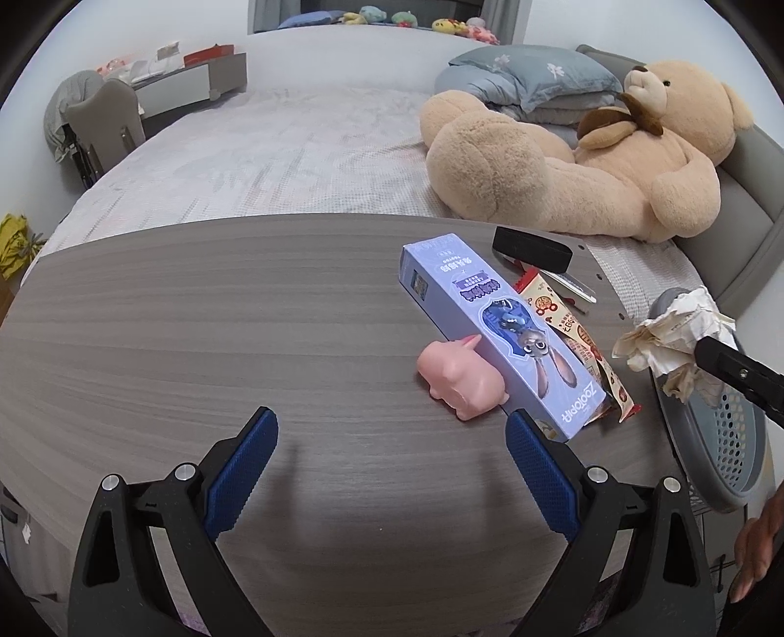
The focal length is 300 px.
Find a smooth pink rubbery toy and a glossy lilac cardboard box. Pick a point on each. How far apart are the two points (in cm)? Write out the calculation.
Smooth pink rubbery toy: at (461, 378), depth ≈ 14.0 cm
Glossy lilac cardboard box: at (500, 333), depth ≈ 15.5 cm
Gap in the image plane ≈ 3.3 cm
Depth gap = 15.5 − 14.0 = 1.5 cm
Total distance = √(gap in the image plane² + depth gap²) = √(3.3² + 1.5²) = 3.6 cm
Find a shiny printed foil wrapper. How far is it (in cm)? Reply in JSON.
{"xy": [578, 338], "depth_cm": 16.4}
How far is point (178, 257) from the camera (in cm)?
21.1
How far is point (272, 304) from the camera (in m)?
0.19
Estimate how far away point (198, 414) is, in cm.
14.0
